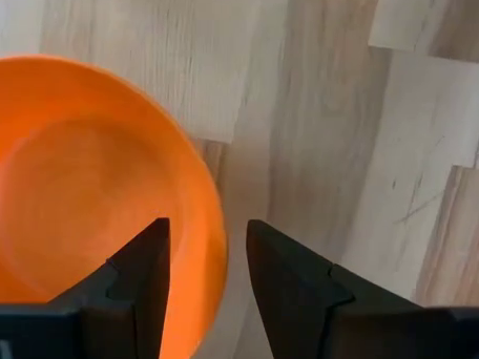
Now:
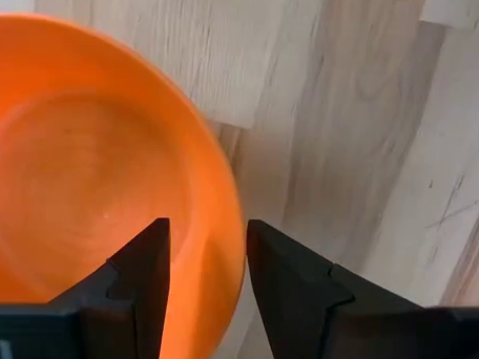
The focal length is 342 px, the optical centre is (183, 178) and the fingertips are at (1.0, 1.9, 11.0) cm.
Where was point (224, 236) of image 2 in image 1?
[212, 239]
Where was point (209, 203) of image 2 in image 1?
[198, 209]
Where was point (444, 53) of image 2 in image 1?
[392, 71]
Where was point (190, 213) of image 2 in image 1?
[182, 220]
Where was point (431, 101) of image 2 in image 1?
[386, 112]
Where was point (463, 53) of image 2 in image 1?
[408, 70]
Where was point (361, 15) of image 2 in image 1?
[319, 42]
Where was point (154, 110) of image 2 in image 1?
[147, 131]
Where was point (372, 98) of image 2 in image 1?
[336, 111]
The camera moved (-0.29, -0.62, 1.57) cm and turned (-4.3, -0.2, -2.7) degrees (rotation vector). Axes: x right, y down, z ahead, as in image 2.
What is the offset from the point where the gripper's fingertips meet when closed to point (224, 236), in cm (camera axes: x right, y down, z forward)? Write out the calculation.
Match in image 1: (212, 239)
Lens distortion: small
With the camera's turn undone = (212, 239) rotated by (4.3, 0.2, 2.7) degrees = (211, 214)
Shift in y = 214 - 236 = -22 px
Pixels from centre = 214 - 178 = 36 px
Depth = (focal length × move down - pixels from centre × move ahead) / shift = (342 × (-0.62) - 36 × 1.57) / (-22) = (-212.04 - 56.52) / (-22) = -268.56 / (-22) = 12.2 cm
Right of the camera = (x - centre x) × depth / focal length = (224 - 183) × 12.2 / 342 = 1.5 cm
Down from the camera = (y - centre y) × depth / focal length = (236 - 178) × 12.2 / 342 = 2.1 cm
Offset = (right, down, depth) - fingertips = (1.5, 2.1, 12.2) - (1.0, 1.9, 11.0) = (0.5, 0.2, 1.2) cm
Between the fingers? maybe
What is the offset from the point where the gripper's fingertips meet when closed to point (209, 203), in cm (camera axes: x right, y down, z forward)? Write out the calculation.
Match in image 1: (198, 209)
Lens distortion: small
With the camera's turn undone = (198, 209) rotated by (4.3, 0.2, 2.7) degrees = (198, 184)
Shift in y = 184 - 203 = -19 px
Pixels from centre = 184 - 178 = 6 px
Depth = (focal length × move down - pixels from centre × move ahead) / shift = (342 × (-0.62) - 6 × 1.57) / (-19) = (-212.04 - 9.42) / (-19) = -221.46 / (-19) = 11.7 cm
Right of the camera = (x - centre x) × depth / focal length = (209 - 183) × 11.7 / 342 = 0.9 cm
Down from the camera = (y - centre y) × depth / focal length = (203 - 178) × 11.7 / 342 = 0.9 cm
Offset = (right, down, depth) - fingertips = (0.9, 0.9, 11.7) - (1.0, 1.9, 11.0) = (-0.1, -1.0, 0.7) cm
Between the fingers? maybe
